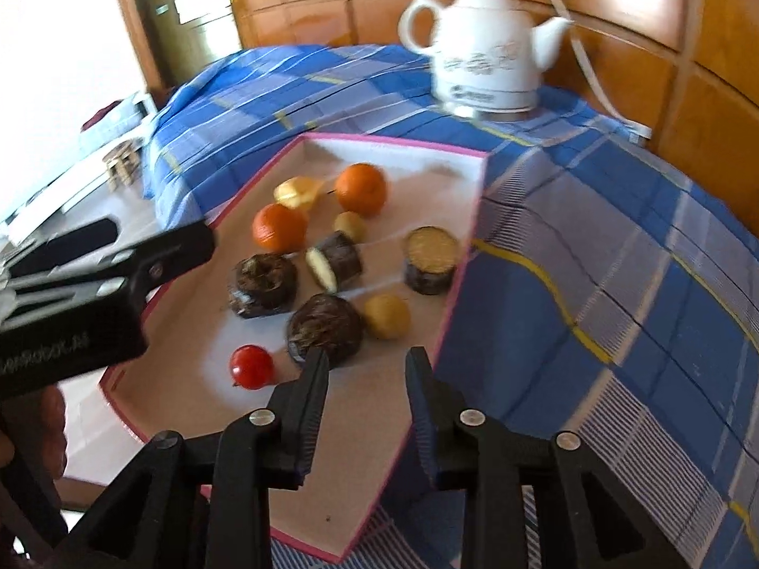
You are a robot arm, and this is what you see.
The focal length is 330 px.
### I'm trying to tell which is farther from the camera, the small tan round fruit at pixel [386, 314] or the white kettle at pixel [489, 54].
the white kettle

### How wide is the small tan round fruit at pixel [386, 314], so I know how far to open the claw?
2.5 centimeters

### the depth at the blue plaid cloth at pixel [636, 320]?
17.1 centimeters

